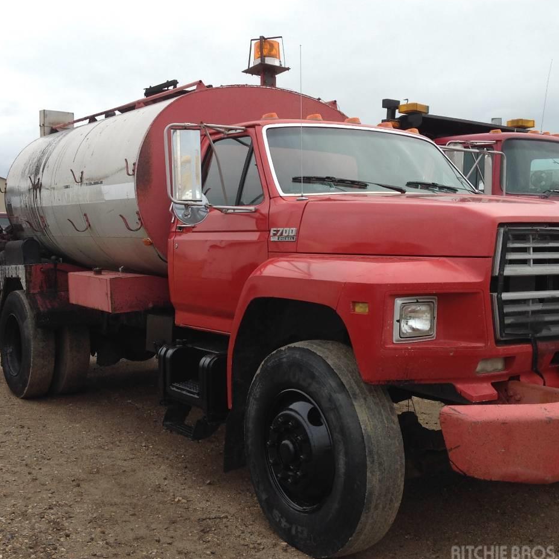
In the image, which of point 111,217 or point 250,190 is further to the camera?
point 111,217

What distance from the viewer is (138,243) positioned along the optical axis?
5.40 metres

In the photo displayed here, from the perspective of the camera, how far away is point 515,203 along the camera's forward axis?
11.4ft

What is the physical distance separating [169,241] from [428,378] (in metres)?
2.45

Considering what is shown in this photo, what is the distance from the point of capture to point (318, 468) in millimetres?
3385

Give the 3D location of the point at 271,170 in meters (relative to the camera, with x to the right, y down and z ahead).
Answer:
(-0.05, -0.65, 4.21)

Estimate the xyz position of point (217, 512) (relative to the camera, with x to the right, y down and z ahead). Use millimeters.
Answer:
(-365, 1370, 4143)

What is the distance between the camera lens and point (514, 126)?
9409 millimetres

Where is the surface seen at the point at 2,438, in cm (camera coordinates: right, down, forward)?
(-222, 127, 567)

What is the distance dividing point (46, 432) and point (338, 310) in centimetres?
361

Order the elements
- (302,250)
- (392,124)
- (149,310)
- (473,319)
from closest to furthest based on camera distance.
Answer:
1. (473,319)
2. (302,250)
3. (149,310)
4. (392,124)

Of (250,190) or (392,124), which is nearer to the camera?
(250,190)

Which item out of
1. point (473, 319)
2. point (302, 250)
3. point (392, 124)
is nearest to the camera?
point (473, 319)

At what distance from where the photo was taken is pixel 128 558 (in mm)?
3543

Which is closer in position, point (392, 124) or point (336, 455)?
point (336, 455)

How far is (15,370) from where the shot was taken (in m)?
7.22

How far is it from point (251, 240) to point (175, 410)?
1506 mm

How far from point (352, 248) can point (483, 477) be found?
48.3 inches

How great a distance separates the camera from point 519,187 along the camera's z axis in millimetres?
7052

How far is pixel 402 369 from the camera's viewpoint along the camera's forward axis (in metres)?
3.13

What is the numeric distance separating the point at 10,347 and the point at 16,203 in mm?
1527

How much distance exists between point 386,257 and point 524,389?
0.88 meters

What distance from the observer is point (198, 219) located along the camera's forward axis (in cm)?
465
